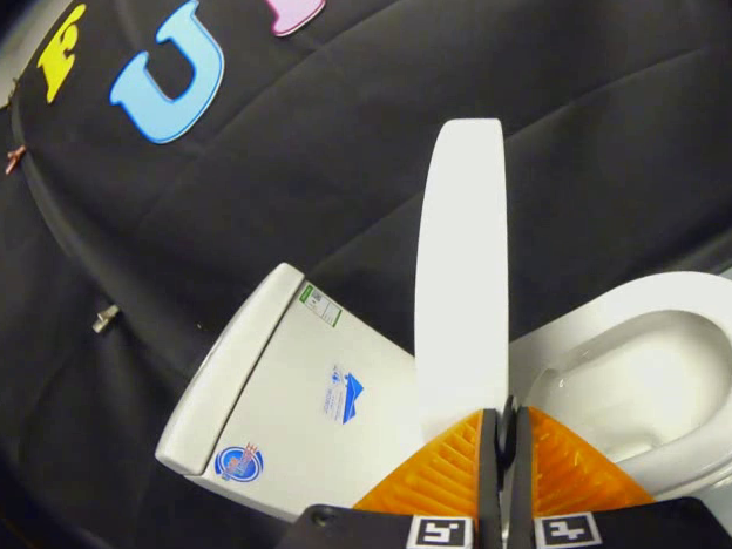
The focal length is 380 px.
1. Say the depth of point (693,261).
approximately 75.7cm
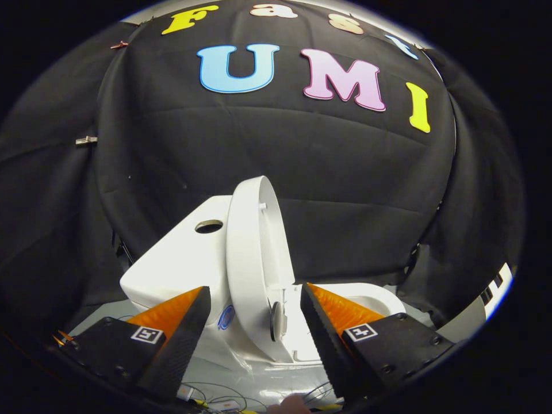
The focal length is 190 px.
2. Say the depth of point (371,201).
approximately 76.9cm
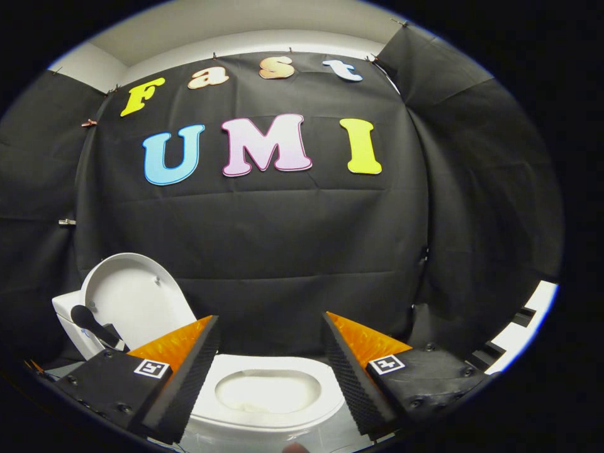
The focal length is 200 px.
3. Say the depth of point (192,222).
approximately 73.5cm
